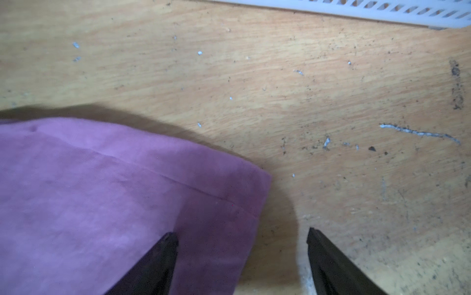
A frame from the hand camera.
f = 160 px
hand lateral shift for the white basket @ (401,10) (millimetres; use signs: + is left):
-125
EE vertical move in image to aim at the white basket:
up
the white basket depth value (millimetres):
126
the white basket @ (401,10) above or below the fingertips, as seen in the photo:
above
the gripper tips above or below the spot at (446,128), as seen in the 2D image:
below
